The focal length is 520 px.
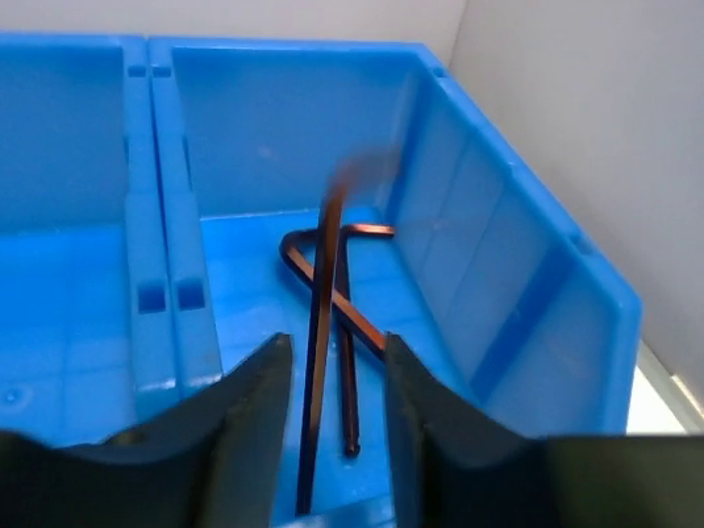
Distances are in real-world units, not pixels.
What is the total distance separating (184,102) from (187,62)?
0.069ft

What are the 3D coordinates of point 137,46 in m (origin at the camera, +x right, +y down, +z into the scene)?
(-0.101, -0.102, 0.248)

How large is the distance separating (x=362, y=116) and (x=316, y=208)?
0.070 m

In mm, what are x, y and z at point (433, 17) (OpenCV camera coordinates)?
(80, -241, 514)

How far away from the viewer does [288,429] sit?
23.6cm

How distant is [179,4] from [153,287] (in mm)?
378

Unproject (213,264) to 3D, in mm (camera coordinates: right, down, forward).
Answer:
(-81, 0, 303)

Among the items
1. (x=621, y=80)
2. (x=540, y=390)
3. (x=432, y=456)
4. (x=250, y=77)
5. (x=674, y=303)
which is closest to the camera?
(x=432, y=456)

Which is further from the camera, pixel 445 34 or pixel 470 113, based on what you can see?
pixel 445 34

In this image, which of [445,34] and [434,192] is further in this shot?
[445,34]

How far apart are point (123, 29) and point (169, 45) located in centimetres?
23.3

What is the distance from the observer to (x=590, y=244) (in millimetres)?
192

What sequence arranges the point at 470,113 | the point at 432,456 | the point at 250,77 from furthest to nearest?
the point at 250,77
the point at 470,113
the point at 432,456

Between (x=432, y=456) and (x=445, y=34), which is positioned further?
(x=445, y=34)

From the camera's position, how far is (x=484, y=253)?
243 millimetres

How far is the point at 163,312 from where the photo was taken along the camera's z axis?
141 mm

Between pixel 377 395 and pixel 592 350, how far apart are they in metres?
0.111

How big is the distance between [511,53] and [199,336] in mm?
417

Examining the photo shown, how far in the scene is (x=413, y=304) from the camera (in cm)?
30.5

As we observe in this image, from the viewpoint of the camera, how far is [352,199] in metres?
0.356

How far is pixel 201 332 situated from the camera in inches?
5.49

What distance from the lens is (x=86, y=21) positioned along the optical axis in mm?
428

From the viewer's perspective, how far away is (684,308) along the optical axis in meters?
0.316
